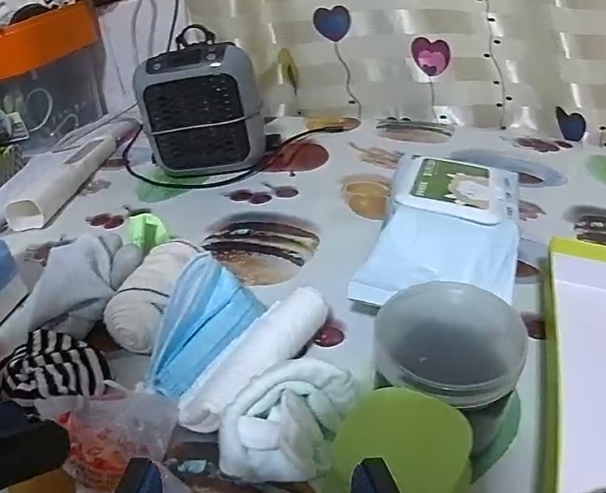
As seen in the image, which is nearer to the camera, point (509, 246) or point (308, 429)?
point (308, 429)

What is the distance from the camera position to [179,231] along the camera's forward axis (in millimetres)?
428

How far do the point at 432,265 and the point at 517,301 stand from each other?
0.084 meters

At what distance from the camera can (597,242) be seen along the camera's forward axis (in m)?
0.370

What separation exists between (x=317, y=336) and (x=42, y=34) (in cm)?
62.3

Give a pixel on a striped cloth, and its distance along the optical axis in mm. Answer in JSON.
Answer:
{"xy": [52, 367], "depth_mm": 260}

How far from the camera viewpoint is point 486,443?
21.1cm

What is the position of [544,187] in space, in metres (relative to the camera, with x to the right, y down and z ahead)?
(0.233, -0.065, 0.451)

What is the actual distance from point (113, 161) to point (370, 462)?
57.4cm

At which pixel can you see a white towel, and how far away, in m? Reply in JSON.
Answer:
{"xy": [287, 410], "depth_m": 0.201}

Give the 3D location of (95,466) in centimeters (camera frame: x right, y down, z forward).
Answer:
(-9.4, 9.8, 20.1)

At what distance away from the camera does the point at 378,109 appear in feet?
2.081

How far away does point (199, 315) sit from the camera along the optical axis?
0.281m

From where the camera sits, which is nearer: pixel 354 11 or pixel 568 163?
pixel 568 163

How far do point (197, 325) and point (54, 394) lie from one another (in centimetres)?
8.9

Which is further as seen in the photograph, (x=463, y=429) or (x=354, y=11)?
(x=354, y=11)

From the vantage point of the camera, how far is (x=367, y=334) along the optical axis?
0.299m

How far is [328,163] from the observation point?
0.516 metres

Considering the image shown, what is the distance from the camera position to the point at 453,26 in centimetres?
57.3
